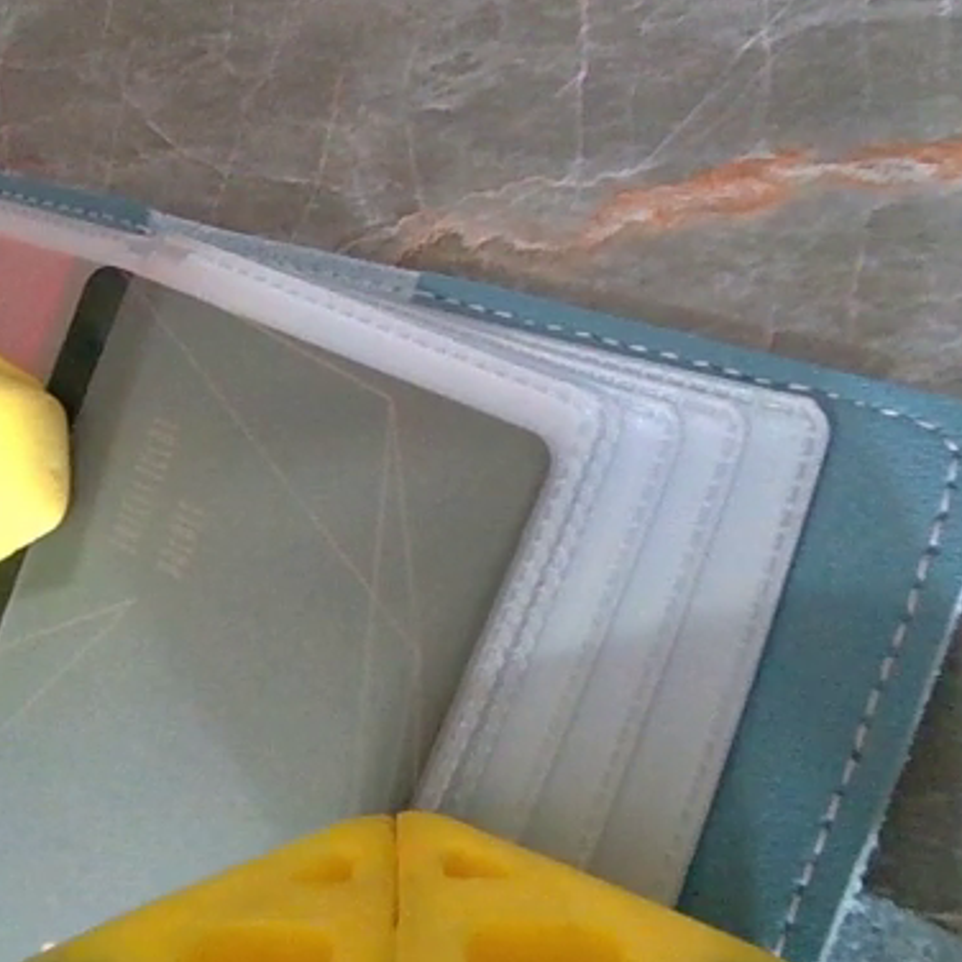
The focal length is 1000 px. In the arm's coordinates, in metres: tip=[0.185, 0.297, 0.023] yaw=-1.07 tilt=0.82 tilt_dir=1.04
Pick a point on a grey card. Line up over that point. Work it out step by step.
Grey card: pixel (228, 656)
Going straight down, the gripper lands at: (448, 852)
Error right in the image ≈ -0.018 m
Error up in the image ≈ 0.020 m
Image right, in the arm's axes = (cos(yaw), sin(yaw)) = (cos(-1.07), sin(-1.07)) = (0.480, -0.877)
Image up, in the arm's axes = (-sin(yaw), cos(yaw)) = (0.877, 0.480)
Move = error right × image right + error up × image up = -0.018 × (0.480, -0.877) + 0.020 × (0.877, 0.480) = (0.009, 0.025) m
New position = tip + move = (0.185, 0.297) + (0.009, 0.025) = (0.194, 0.322) m
Length of the move = √(0.009² + 0.025²) = 0.027 m
Lined up before moving (within 0.02 m)? 0.027 ≥ 0.02, so no
